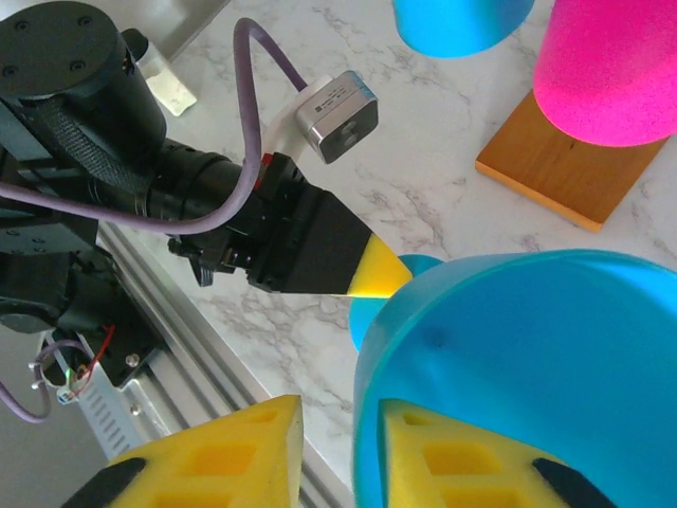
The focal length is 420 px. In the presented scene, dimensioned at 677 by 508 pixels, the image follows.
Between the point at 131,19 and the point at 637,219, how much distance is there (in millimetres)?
693

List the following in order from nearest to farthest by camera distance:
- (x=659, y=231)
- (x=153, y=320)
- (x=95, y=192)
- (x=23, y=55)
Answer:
(x=23, y=55)
(x=95, y=192)
(x=659, y=231)
(x=153, y=320)

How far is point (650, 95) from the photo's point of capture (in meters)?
0.173

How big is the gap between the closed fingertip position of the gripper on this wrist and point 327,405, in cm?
29.5

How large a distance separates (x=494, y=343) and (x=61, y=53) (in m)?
0.205

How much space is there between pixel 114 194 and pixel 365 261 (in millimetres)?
147

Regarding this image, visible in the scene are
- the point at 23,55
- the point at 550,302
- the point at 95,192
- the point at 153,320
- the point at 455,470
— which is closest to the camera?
the point at 455,470

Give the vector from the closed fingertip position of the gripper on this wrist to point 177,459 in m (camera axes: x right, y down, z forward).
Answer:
(-0.026, -0.005, -0.029)

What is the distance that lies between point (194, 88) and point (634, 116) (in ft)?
1.767

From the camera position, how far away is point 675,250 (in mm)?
327

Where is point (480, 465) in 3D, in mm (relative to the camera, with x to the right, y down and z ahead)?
(23, 34, 68)

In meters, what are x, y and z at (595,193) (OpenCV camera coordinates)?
(0.212, -0.053, 0.341)

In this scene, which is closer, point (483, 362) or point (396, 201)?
point (483, 362)

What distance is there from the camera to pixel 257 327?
42.0 cm

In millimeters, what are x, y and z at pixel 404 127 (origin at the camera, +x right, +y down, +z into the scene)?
(71, -139, 444)

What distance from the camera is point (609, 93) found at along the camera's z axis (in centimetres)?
18.0

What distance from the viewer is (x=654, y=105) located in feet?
0.580

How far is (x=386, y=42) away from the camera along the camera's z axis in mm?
492

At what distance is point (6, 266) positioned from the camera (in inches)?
13.66

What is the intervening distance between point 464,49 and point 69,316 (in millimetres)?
426

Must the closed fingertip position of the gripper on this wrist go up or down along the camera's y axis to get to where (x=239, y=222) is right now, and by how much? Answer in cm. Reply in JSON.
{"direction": "up", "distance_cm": 5.3}

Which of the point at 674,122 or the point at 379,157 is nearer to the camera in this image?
the point at 674,122

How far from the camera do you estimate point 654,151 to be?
0.338 m

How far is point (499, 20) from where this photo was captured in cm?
22.2

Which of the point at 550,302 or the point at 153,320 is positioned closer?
the point at 550,302

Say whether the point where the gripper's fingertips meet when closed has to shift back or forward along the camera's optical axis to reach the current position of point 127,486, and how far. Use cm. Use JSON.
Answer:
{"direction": "back", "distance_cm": 3.5}

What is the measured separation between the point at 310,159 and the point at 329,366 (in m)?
0.229
